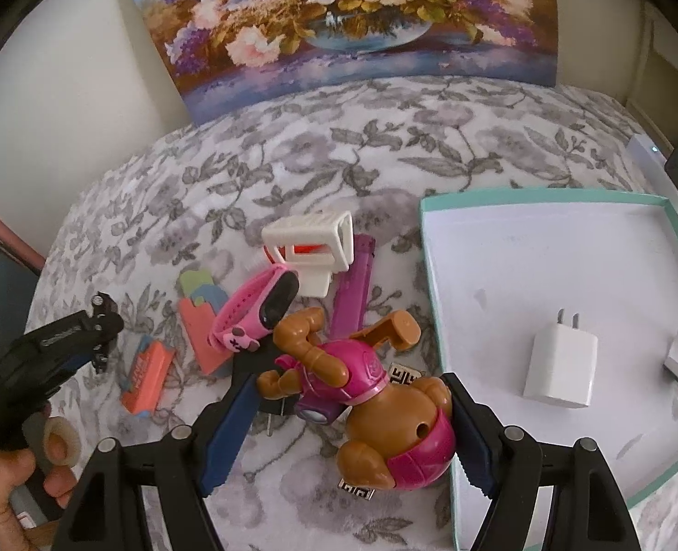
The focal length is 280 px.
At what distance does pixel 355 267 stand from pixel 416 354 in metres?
0.070

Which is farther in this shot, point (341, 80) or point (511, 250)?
point (341, 80)

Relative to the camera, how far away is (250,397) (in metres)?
0.097

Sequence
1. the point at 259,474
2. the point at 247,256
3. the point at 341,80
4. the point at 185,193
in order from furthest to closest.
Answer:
the point at 341,80 → the point at 185,193 → the point at 247,256 → the point at 259,474

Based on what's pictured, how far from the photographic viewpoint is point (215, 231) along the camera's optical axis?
10.02 inches

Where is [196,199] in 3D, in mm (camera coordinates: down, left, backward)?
(-90, 164, -290)

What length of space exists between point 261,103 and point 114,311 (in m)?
0.355

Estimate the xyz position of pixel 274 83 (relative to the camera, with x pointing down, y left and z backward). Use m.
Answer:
(-0.291, 0.097, -0.347)

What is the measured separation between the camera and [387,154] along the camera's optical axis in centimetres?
24.7

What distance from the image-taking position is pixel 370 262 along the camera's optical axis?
0.194 m

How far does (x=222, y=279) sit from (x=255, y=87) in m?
0.321

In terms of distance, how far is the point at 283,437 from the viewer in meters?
0.158

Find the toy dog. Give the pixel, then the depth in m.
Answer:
(366,388), 0.081 m

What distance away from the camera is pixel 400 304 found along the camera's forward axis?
0.596ft

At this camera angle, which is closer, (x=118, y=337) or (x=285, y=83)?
(x=118, y=337)

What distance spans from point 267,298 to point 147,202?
1.041 feet

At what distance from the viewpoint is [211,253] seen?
0.243m

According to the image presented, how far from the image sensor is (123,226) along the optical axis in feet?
1.063
